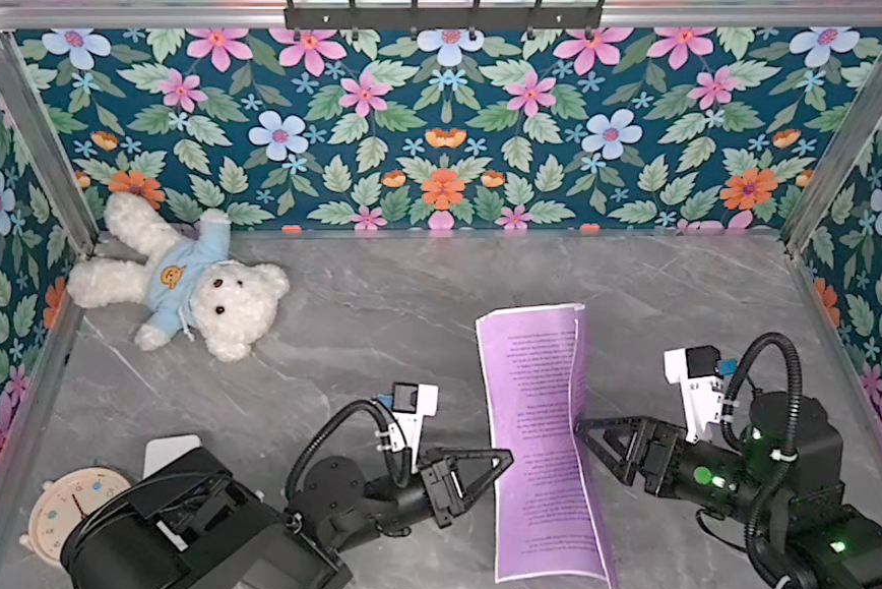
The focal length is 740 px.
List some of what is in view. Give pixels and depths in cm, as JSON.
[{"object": "black hook rail on frame", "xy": [353, 17], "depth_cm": 93.0}, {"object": "white teddy bear blue shirt", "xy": [187, 280], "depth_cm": 105.1}]
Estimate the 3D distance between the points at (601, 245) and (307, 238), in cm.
48.6
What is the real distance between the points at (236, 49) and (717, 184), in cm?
76.9
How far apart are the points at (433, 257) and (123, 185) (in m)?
0.508
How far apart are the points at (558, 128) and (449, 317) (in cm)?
32.6
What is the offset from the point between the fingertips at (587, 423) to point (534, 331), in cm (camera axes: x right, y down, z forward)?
-4.3, -9.2, 6.0
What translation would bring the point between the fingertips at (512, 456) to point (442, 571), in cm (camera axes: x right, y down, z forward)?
-6.8, 15.8, 10.3
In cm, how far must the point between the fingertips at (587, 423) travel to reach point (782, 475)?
21.3
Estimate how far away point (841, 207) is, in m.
1.150
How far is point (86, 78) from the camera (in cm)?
103.6
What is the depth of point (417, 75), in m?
1.043
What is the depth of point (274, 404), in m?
1.041
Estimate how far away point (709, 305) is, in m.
1.138
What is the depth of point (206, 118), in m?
1.094
